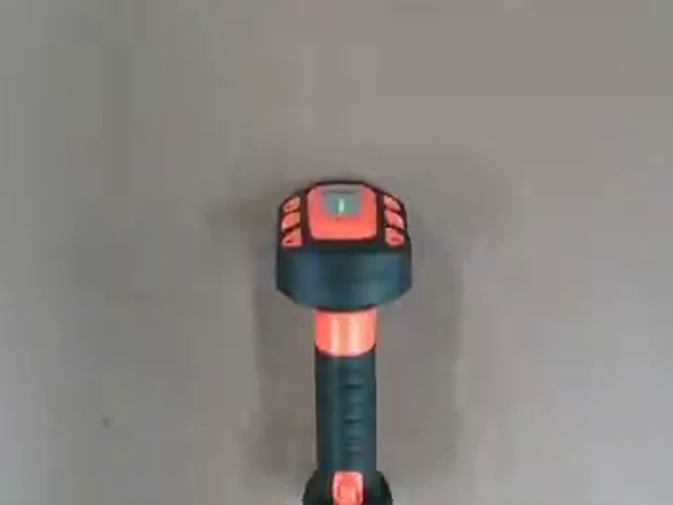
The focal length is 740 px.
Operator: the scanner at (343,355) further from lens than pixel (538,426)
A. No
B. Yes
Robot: A. No
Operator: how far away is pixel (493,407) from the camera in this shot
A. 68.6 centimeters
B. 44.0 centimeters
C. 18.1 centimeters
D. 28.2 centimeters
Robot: B. 44.0 centimeters
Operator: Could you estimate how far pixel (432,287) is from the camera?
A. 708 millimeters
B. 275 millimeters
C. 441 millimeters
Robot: C. 441 millimeters
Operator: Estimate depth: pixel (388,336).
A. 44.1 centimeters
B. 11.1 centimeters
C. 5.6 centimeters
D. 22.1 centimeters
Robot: A. 44.1 centimeters
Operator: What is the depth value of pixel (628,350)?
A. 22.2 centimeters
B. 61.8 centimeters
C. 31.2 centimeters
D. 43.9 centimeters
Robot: D. 43.9 centimeters
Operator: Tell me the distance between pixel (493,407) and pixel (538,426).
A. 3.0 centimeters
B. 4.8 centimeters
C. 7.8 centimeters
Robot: A. 3.0 centimeters
